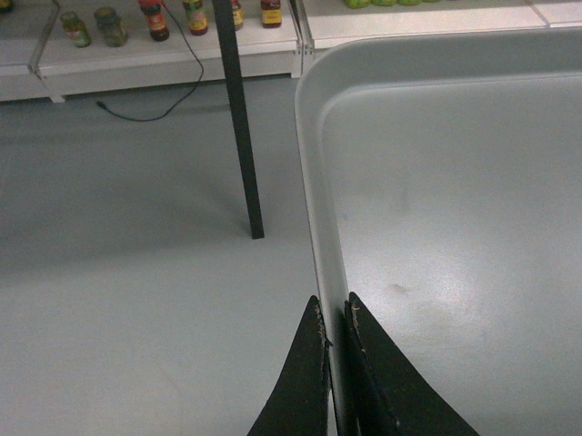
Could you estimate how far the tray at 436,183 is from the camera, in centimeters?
about 12.8 cm
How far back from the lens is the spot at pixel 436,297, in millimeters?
about 107 mm
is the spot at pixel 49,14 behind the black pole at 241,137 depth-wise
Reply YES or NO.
YES
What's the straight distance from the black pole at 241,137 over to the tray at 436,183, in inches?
about 30.8 in
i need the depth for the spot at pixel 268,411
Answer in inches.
about 2.4 in
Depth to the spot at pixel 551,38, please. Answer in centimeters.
about 13.8 cm
